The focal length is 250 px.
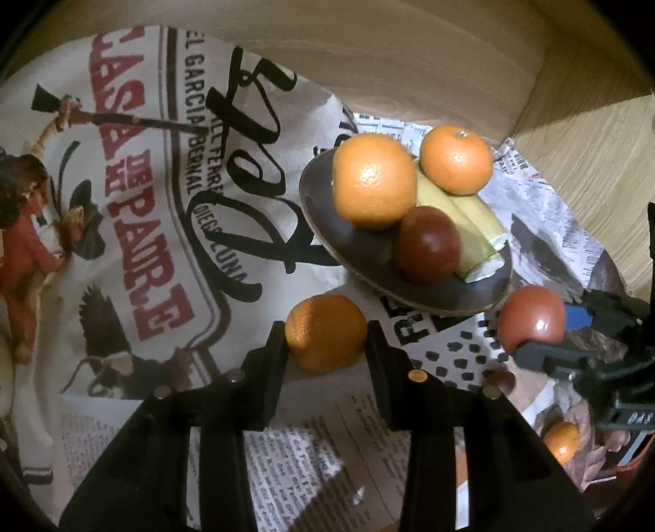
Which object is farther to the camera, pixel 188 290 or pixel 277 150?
pixel 277 150

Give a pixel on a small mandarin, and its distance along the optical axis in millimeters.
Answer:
(325, 332), 98 millimeters

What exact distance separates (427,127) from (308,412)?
36.9cm

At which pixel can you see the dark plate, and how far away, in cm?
(352,254), 15.3 cm

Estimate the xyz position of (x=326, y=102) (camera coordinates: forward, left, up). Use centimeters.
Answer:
(22.0, 0.1, 16.5)

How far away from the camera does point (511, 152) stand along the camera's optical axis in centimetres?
34.3

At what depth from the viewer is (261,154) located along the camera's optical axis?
19.9 centimetres

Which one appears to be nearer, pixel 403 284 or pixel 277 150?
pixel 403 284

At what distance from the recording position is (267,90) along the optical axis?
0.16 meters

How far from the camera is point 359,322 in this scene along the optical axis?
0.352 ft

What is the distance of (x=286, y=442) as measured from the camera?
0.10 metres

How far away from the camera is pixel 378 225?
0.16 m

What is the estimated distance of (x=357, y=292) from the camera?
0.16 meters

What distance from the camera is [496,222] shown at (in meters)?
0.17

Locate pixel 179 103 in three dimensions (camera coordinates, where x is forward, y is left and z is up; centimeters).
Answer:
(11.4, 9.3, 10.1)

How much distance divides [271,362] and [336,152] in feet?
0.42

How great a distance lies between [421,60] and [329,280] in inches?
11.71

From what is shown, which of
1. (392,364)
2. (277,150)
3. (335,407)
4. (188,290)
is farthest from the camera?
(277,150)

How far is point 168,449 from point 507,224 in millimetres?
342
